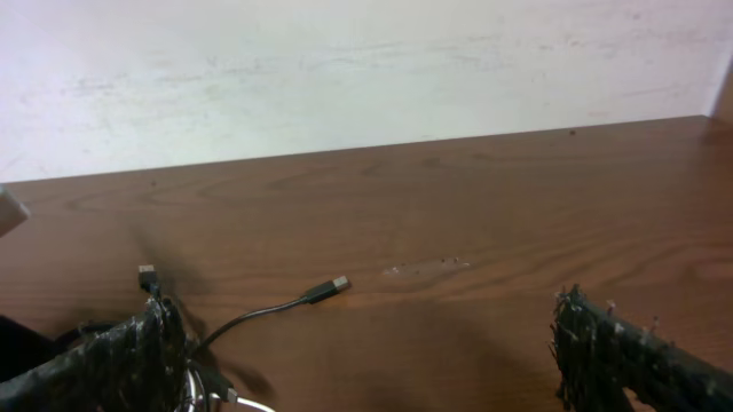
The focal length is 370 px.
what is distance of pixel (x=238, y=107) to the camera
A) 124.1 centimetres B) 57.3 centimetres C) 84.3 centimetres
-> B
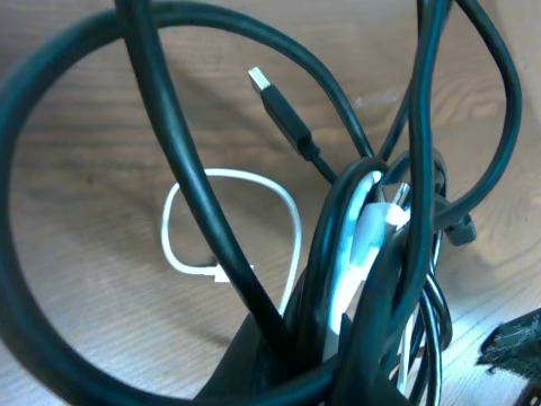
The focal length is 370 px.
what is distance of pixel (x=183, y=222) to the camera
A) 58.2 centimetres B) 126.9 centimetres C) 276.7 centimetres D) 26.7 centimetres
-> D
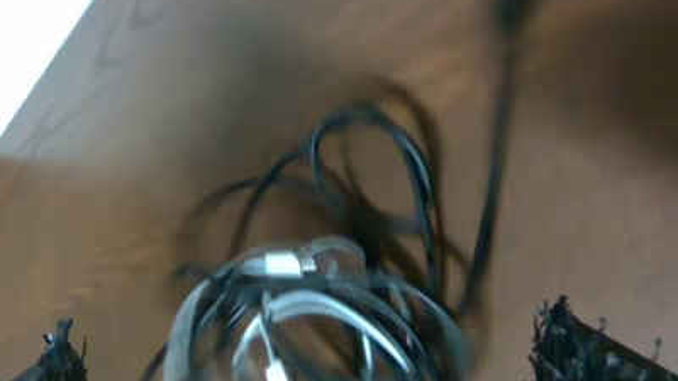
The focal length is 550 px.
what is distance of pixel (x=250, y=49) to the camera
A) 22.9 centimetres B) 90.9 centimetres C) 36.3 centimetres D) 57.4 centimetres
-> C
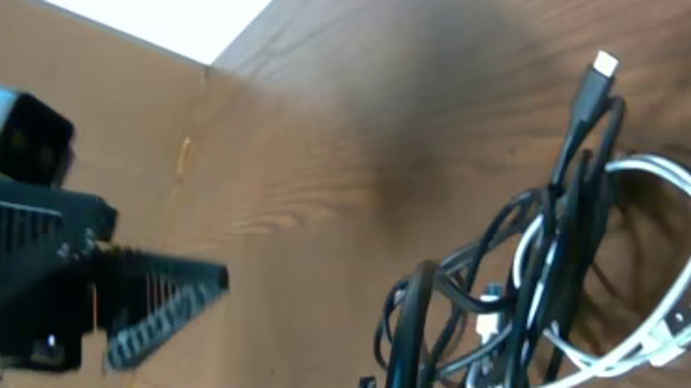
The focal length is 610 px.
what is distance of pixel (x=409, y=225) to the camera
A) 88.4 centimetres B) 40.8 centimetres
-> B
